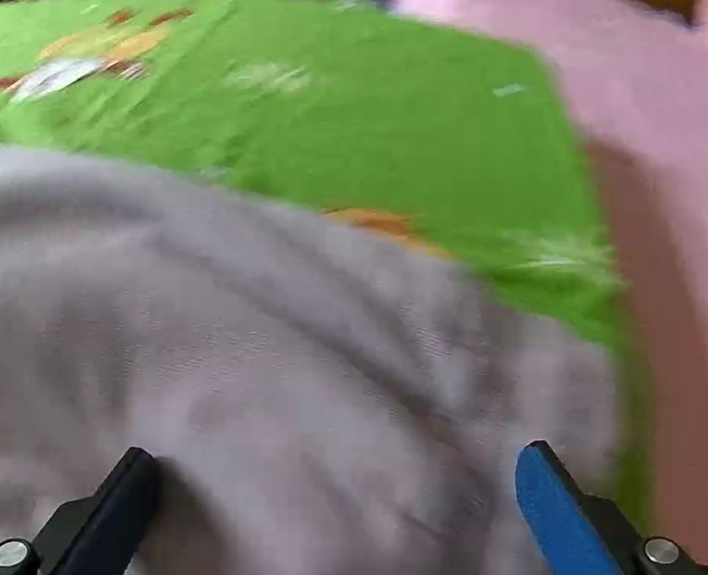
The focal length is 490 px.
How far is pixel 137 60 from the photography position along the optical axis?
0.826 feet

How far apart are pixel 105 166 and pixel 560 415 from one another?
0.536 feet

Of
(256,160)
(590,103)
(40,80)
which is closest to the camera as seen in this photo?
(256,160)

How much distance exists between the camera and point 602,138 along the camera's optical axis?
1.475 ft

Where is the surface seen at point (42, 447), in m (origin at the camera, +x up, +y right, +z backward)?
(-0.040, -0.081, -0.101)

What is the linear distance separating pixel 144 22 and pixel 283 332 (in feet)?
0.976

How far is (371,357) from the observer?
0.392 ft

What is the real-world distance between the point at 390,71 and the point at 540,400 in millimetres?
217

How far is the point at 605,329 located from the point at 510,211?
0.066 metres

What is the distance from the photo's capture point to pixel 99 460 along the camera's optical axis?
10.2 centimetres

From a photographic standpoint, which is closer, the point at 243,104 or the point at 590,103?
the point at 243,104

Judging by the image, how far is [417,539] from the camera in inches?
3.73

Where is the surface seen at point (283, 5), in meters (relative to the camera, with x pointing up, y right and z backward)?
(0.216, -0.052, -0.320)

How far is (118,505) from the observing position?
3.16 inches

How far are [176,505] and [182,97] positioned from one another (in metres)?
0.205

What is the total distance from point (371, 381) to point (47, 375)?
0.088 m

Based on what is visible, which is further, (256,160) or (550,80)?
(550,80)

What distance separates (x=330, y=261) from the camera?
132 millimetres

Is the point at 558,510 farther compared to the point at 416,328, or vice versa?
the point at 416,328

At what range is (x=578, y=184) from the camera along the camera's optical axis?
22.8cm

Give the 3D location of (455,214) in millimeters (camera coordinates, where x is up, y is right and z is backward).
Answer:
(31, 42, -197)

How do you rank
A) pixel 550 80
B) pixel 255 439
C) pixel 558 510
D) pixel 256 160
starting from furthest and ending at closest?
pixel 550 80 > pixel 256 160 > pixel 255 439 > pixel 558 510

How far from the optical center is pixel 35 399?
108 mm
